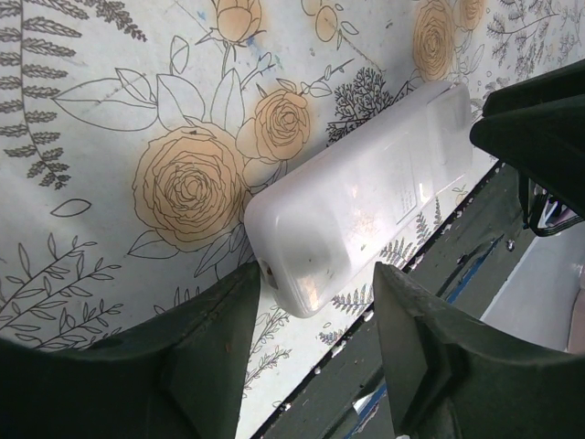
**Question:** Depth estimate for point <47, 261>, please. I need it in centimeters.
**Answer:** Approximately 10.8 cm.

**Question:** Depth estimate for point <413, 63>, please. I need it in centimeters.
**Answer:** Approximately 18.9 cm.

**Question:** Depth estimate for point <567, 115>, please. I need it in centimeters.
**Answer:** Approximately 15.0 cm.

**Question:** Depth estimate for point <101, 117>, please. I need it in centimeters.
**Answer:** Approximately 10.9 cm.

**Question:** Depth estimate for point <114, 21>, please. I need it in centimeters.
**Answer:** Approximately 10.5 cm.

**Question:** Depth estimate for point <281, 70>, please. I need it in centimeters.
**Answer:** Approximately 14.1 cm.

